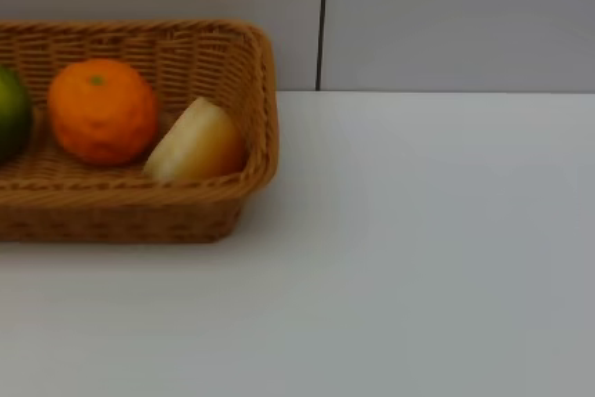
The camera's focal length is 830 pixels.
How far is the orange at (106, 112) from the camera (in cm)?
54.6
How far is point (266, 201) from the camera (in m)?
0.58
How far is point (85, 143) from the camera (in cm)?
55.2
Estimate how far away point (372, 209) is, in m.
0.58
